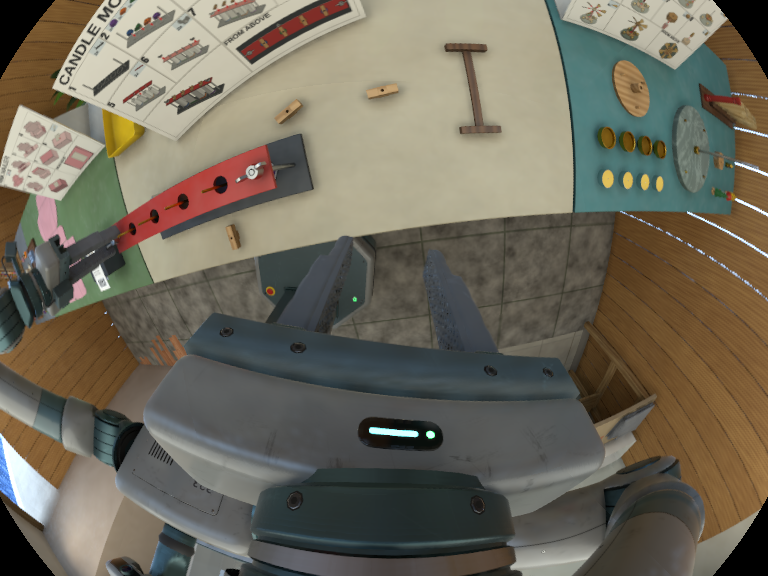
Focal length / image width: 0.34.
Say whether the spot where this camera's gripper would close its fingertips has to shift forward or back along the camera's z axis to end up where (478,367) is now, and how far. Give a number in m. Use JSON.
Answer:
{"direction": "back", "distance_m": 0.131}

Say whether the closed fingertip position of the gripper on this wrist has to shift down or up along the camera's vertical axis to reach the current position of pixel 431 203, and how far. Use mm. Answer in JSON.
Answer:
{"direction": "up", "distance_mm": 119}

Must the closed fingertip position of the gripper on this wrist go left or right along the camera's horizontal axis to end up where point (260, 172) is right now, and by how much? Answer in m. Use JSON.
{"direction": "left", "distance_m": 0.147}

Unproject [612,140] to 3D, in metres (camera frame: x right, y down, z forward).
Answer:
(0.454, -0.293, 0.323)

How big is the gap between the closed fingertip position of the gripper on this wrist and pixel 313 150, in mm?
295

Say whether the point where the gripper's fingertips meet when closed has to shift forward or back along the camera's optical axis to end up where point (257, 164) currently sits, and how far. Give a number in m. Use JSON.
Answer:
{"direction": "forward", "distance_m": 0.035}

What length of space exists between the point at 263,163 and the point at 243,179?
0.105ft

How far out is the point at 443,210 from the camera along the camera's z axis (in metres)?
0.432

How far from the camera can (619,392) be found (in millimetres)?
1196

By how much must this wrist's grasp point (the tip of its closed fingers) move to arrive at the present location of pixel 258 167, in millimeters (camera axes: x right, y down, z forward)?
(-142, -107, 39)

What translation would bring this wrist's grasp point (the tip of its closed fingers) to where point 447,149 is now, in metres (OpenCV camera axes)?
(0.100, -0.201, 0.174)

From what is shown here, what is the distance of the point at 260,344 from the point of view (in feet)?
0.228

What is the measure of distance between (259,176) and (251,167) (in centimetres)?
1.5

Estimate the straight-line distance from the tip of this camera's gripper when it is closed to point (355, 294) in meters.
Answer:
0.963

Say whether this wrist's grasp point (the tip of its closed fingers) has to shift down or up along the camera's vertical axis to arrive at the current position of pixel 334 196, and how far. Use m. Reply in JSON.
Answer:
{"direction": "up", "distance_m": 0.130}

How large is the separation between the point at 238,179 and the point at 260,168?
2.8 cm

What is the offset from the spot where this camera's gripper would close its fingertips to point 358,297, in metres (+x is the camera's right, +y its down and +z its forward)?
(-0.117, 0.067, 0.960)

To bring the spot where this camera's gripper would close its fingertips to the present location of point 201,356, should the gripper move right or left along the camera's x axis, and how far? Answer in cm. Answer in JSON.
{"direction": "left", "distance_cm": 5.7}

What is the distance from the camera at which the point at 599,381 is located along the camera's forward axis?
4.753 feet

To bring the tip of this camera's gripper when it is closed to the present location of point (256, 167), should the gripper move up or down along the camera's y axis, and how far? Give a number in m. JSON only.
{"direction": "up", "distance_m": 0.106}
